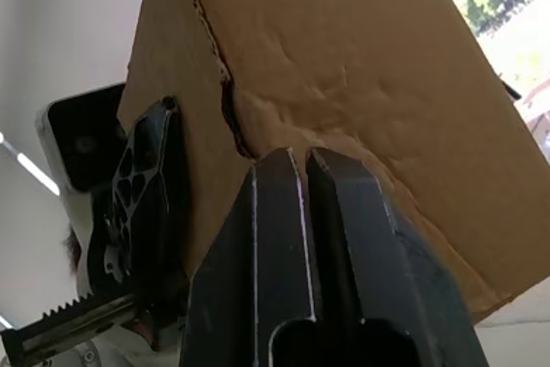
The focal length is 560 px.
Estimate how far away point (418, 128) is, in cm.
12.6
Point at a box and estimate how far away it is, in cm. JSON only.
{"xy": [300, 27], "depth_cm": 12.6}
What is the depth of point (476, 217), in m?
0.119
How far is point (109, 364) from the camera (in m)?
0.250
